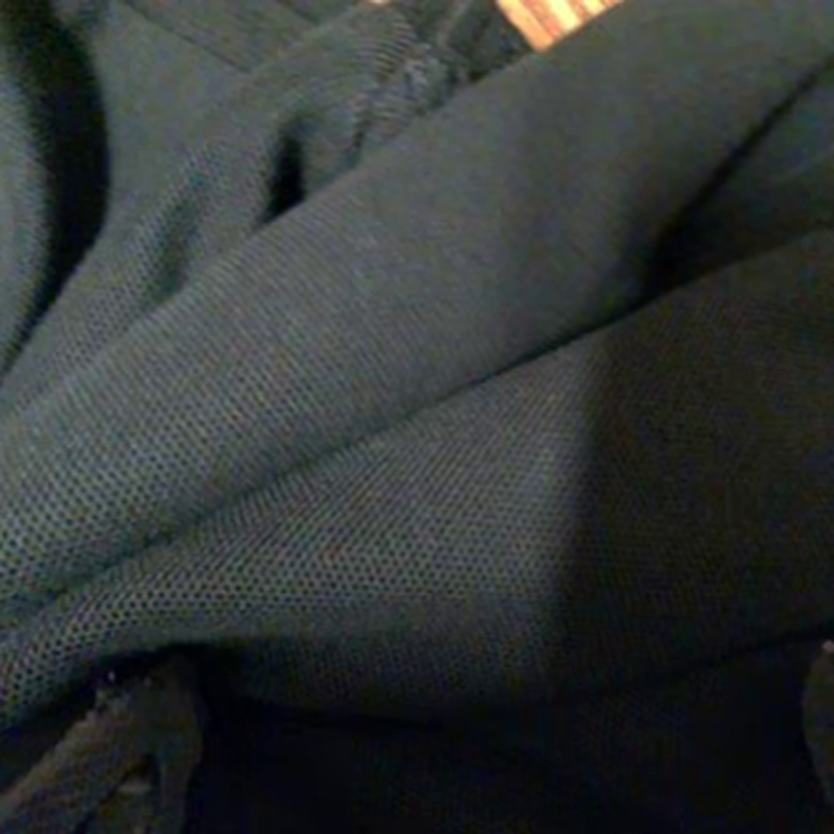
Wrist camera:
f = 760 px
- The dark garment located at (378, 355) is the target. How far do I shift sideways and vertically to align? Reply in plain English.
- To line the gripper up with the dark garment, it should move 15 millimeters left and 39 millimeters up.
- tcp to the dark garment along the approach axis, how far
Reply in plain English.
- The remaining forward travel before the fingers are even with the dark garment is 15 millimeters.
